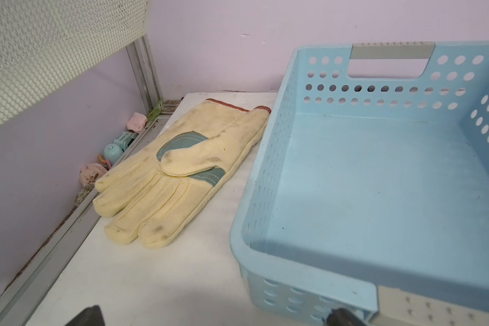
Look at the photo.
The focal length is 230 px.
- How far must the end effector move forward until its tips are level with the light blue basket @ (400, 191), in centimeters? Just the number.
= 14.1
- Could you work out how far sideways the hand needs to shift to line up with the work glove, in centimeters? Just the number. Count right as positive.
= -6.9
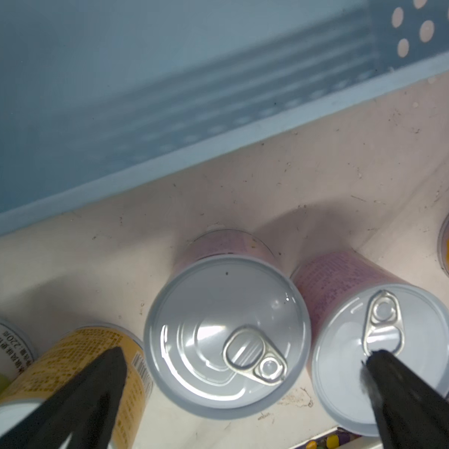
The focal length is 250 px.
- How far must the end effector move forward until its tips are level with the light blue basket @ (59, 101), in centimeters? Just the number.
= 9.7
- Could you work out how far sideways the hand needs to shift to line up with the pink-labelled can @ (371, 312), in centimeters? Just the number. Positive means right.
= 5.8
